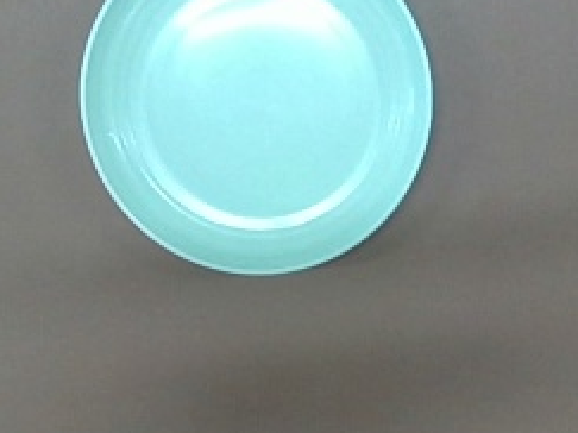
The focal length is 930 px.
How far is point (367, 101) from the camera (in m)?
0.532
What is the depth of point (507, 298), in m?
0.561
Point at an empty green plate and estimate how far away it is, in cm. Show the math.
Pixel: (255, 98)
Edges: (79, 97), (434, 97)
Size in pixels = 434 - 79 = 355 px
Real size ~ 19.9 cm
Depth = focal length * real size / size in pixels = 930 * 19.9 / 355 = 52.1 cm
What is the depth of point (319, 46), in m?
0.527
